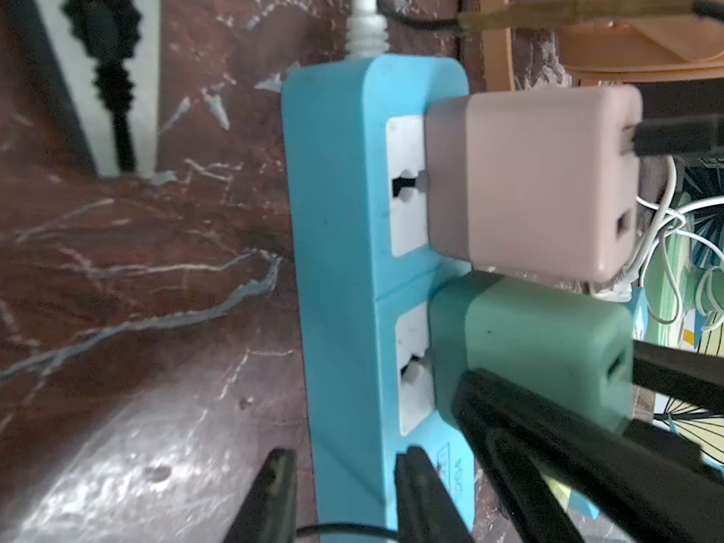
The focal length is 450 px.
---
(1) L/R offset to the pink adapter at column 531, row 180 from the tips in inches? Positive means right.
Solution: 1.7
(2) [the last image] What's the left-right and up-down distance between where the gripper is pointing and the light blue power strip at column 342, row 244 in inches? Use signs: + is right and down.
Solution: 0.0, -1.1
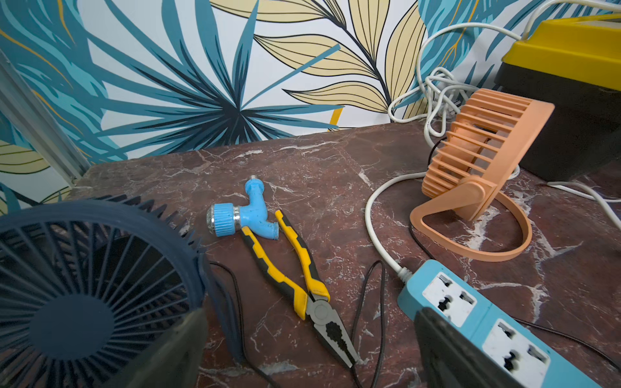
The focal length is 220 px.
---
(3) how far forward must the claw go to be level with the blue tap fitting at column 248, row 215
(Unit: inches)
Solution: 6.5
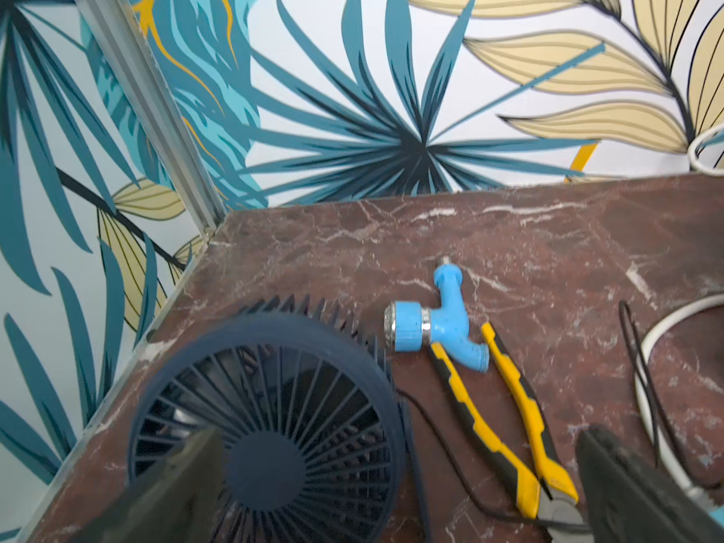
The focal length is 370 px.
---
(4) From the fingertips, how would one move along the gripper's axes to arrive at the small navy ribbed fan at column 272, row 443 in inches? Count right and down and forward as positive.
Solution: -2.3, 2.8, 1.9
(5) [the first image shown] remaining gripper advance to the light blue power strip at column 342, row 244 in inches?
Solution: 1.6
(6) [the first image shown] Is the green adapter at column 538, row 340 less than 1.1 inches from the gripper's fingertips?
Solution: No.
